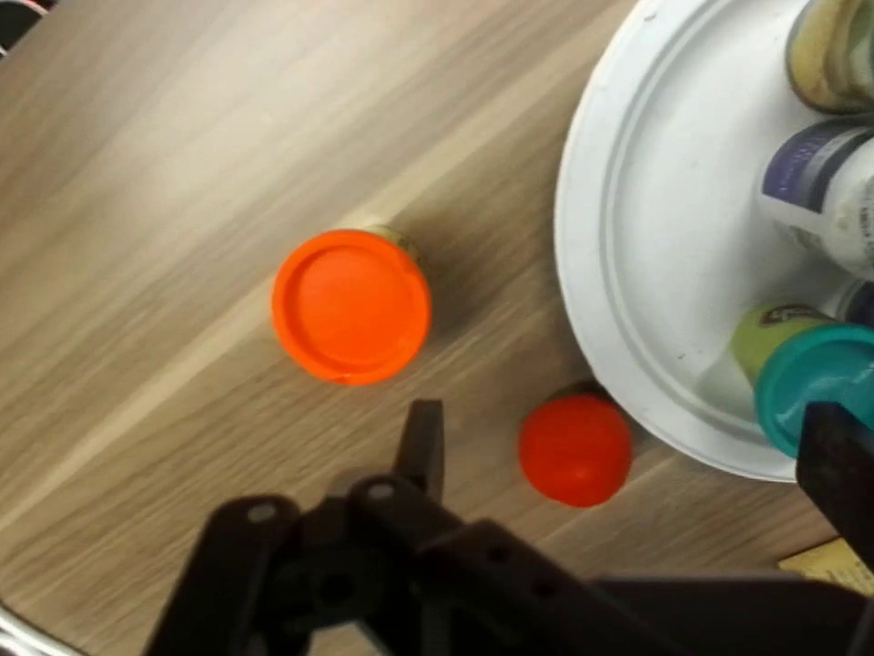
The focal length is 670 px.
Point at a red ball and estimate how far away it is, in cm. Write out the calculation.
Position in the image: (574, 451)
Edge pixels: (540, 404), (615, 494)
Size in pixels = √((615 − 540)² + (494 − 404)²) = 117 px
Physical size ≈ 4.4 cm
Distance from the camera = focal length × physical size ÷ size in pixels = 670 × 4.4 ÷ 117 = 25.2 cm
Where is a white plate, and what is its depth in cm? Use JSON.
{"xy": [677, 228], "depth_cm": 25.7}
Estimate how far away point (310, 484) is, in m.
0.296
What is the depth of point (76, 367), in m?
0.279
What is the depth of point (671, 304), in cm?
26.6
